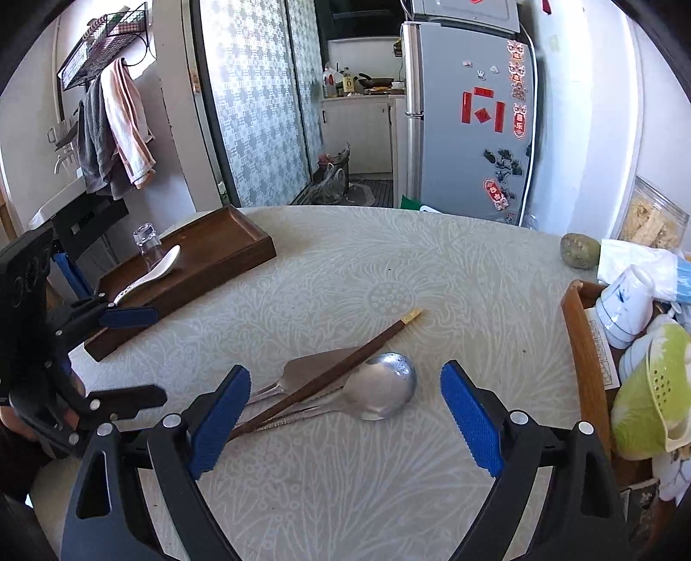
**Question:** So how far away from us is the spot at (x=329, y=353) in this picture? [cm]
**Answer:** 20.1 cm from the camera.

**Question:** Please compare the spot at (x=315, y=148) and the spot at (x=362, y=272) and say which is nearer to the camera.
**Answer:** The spot at (x=362, y=272) is nearer the lens.

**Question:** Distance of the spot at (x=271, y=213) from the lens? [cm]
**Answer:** Somewhere near 42.0 cm.

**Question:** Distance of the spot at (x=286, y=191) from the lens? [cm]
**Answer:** It's roughly 143.3 cm from the lens.

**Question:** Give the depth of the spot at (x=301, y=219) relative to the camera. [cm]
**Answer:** Looks like 38.9 cm.

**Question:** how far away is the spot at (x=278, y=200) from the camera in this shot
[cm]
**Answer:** About 135.5 cm.

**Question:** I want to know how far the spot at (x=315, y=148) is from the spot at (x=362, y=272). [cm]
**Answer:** Estimated: 186.0 cm.

